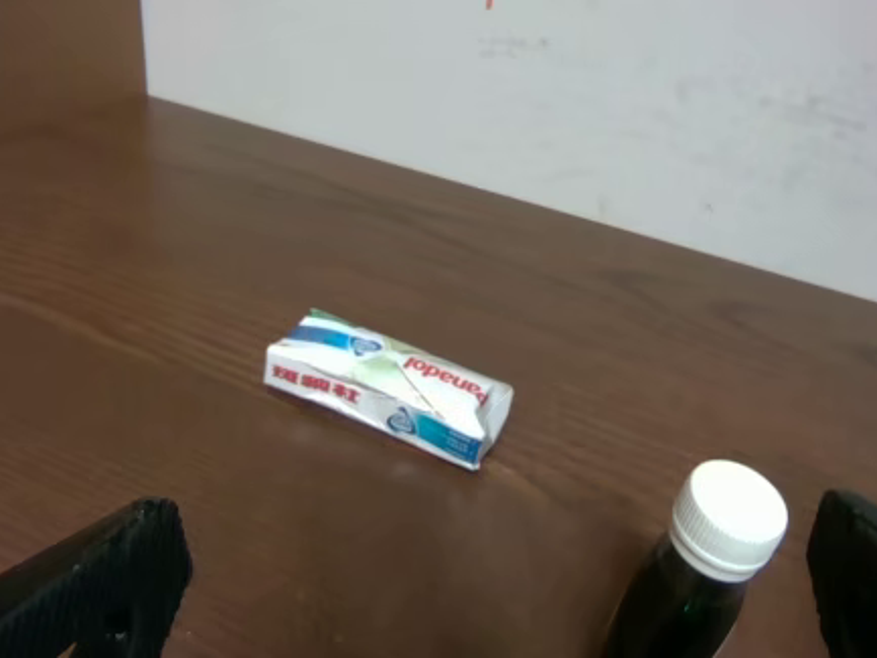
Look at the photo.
Operator: If the camera pans steadily, which direction, left or right, makes the white cap @ column 732, row 513 drop out of view soonest?
(A) right
(B) left
Robot: B
Operator: After a vertical flip of this frame, where would the bottle @ column 677, row 608 appear: right or left?
(A) right
(B) left
Robot: A
